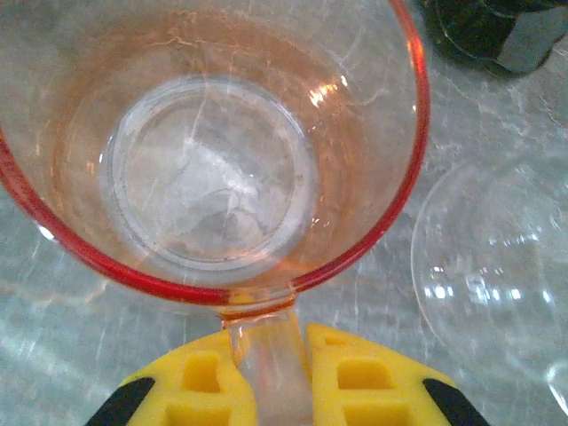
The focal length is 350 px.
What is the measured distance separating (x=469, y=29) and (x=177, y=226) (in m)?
0.179

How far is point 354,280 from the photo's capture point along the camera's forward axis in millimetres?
164

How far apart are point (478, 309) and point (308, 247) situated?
3.93 inches

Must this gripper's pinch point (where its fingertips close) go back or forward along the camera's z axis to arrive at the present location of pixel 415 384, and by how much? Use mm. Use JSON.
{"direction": "back", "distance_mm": 32}

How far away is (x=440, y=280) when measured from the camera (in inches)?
6.84

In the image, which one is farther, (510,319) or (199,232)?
(510,319)

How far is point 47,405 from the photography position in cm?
13.1

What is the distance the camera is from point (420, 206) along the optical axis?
176mm

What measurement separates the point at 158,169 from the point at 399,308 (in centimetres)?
12.8

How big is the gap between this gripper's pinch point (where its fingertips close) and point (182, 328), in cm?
6.9

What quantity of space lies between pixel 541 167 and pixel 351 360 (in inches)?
7.50

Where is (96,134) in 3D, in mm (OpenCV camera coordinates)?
(-78, -31, 141)

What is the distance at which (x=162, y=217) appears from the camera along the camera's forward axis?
140mm

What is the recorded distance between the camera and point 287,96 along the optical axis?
159mm

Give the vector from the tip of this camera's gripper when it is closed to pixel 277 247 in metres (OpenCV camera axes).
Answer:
(-0.005, -0.019, 0.058)

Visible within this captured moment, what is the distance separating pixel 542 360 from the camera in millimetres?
183

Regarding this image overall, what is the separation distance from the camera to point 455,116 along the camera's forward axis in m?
0.186

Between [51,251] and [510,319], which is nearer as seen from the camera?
[51,251]

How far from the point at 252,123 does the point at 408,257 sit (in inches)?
3.90

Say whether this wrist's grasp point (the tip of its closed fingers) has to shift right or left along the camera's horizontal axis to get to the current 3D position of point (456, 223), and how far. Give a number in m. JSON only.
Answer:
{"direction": "right", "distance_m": 0.087}

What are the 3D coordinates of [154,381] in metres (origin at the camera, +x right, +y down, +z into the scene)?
(-0.024, 0.031, 0.062)

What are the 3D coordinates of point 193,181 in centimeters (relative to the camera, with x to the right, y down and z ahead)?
(-3.9, -1.2, 14.4)

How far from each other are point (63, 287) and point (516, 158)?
232mm

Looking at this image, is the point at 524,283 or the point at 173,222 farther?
the point at 524,283

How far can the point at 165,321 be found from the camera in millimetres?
143
